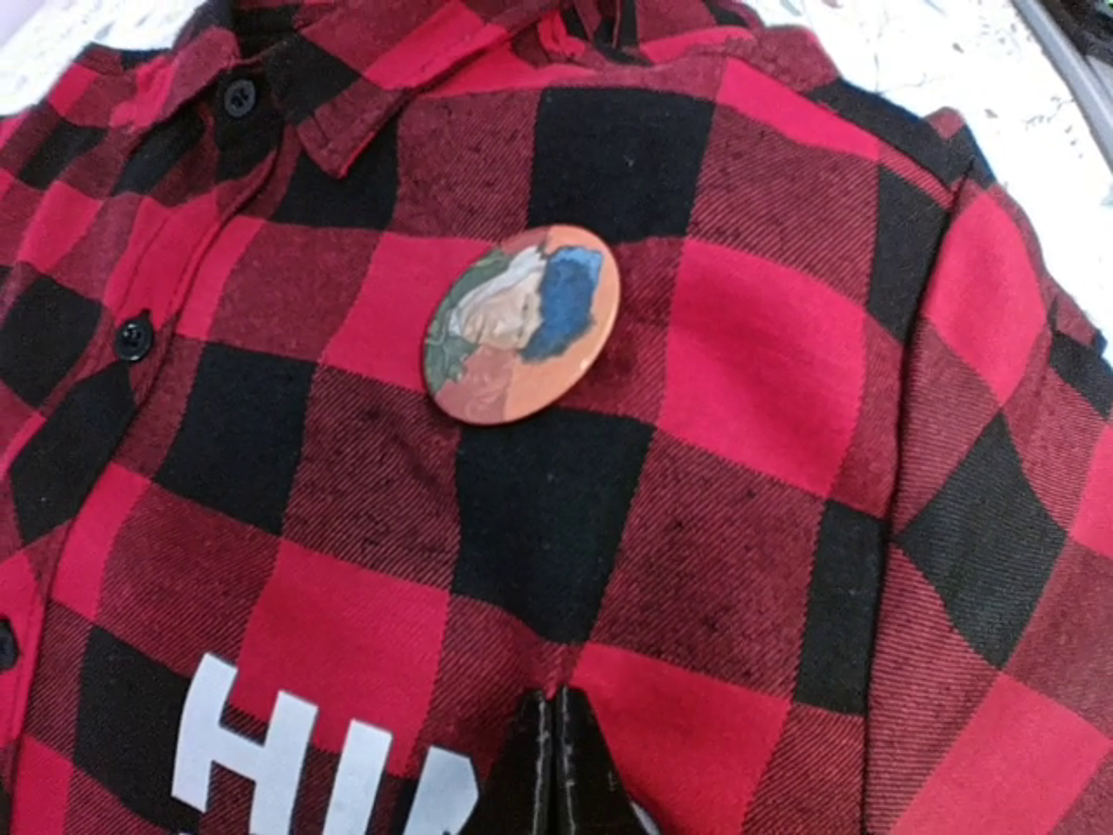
[INFO] the round badge real width: 4.3 centimeters
[INFO] the round badge at <519, 329> distance from the shirt at <802, 538>: 6.3 centimeters
